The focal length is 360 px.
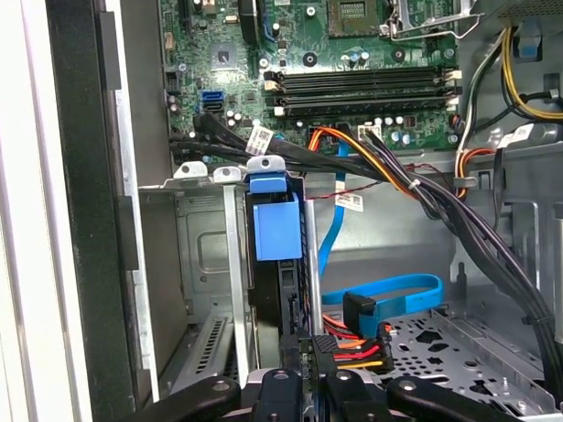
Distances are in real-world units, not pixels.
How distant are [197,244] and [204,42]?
17.1 cm

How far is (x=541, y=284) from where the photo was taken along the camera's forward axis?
0.737 feet

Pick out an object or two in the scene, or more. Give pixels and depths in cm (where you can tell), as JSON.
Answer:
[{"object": "flat blue cable", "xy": [416, 301]}, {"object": "disk", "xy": [276, 228], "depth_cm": 16.8}, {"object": "green board", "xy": [358, 43], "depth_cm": 30.4}, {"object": "metal cage", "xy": [200, 264], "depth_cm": 32.3}]

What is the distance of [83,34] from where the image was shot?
0.14 metres

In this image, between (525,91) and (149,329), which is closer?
(149,329)

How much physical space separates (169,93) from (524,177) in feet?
0.88

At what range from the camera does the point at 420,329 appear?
305 millimetres

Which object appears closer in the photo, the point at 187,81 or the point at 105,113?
the point at 105,113

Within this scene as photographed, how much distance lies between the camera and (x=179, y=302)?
0.968ft

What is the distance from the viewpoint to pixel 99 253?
5.87 inches

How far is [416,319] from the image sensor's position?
32.5cm

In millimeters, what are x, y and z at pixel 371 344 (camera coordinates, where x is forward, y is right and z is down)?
(180, 45, 67)

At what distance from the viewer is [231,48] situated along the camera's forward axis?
0.986 feet

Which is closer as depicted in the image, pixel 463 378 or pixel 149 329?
pixel 149 329

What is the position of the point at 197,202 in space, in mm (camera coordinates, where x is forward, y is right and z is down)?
(320, -74, -7)

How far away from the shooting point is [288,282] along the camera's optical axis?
0.575 feet

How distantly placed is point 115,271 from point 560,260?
203mm

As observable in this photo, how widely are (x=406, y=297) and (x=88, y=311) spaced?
154 mm
